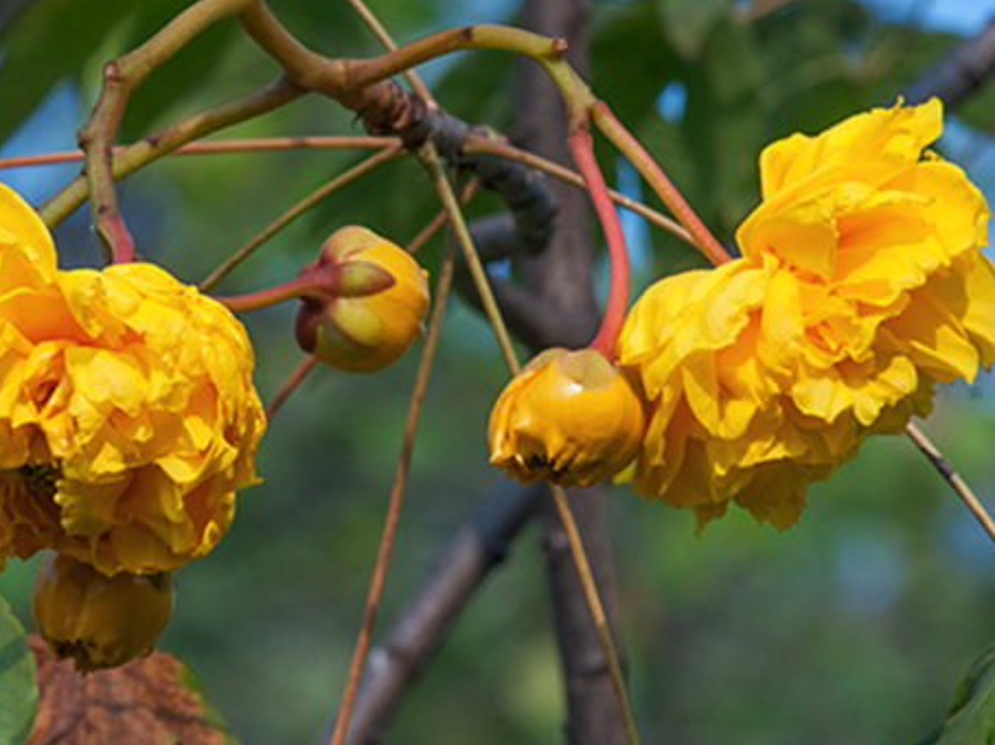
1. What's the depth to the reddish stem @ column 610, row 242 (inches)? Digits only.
17.2
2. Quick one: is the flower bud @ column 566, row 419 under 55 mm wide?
yes
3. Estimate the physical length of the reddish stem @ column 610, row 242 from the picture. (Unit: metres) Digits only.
0.044
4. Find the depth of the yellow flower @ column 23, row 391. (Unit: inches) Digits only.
16.2
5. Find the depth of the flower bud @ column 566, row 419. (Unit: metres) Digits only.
0.421
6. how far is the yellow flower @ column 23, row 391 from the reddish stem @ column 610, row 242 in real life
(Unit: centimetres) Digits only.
11.5
